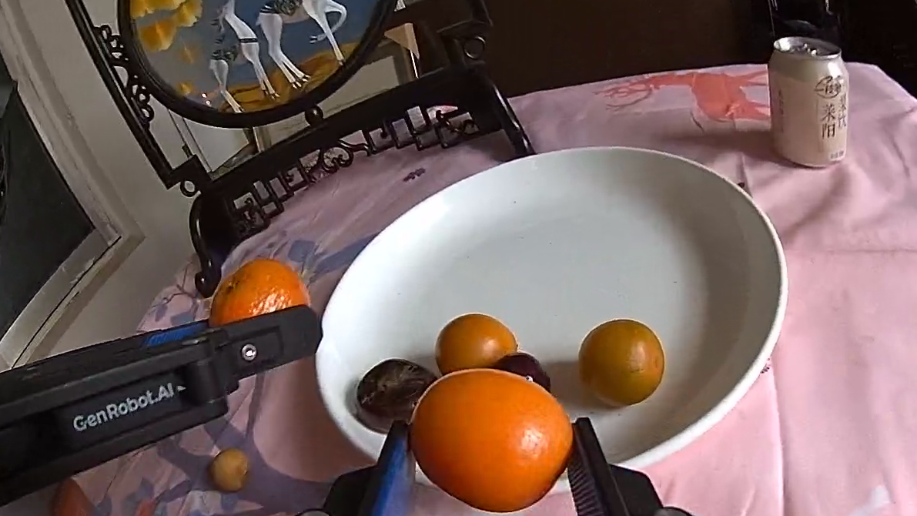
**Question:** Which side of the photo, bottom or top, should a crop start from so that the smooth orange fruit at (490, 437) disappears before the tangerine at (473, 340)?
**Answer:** bottom

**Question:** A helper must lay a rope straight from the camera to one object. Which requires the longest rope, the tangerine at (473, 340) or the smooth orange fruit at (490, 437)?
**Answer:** the tangerine

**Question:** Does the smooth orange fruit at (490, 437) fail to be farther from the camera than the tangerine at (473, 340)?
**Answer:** yes

